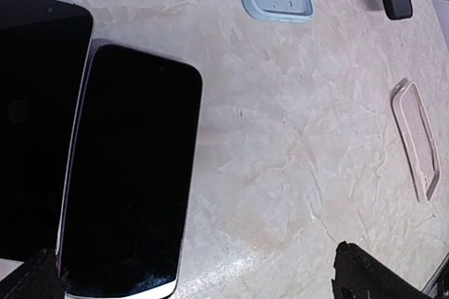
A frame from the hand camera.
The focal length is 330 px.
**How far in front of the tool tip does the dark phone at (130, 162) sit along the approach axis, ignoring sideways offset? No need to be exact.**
3 in

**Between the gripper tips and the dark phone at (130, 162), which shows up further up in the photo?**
The dark phone at (130, 162)

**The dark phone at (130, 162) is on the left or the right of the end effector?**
Left

